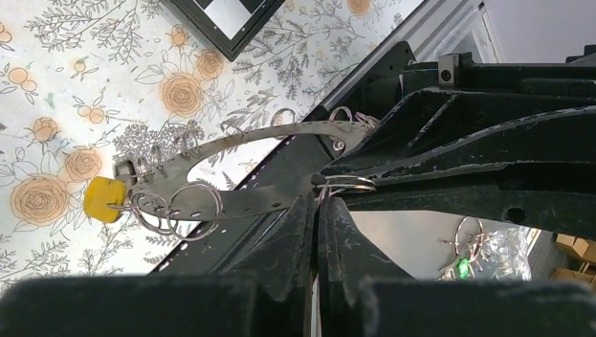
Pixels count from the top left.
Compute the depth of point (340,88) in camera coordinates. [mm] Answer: 513 mm
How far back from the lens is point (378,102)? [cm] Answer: 49.0 cm
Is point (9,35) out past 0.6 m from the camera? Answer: nope
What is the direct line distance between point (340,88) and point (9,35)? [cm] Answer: 33.2 cm
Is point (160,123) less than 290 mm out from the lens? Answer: nope
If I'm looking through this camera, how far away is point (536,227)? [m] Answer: 0.161 m
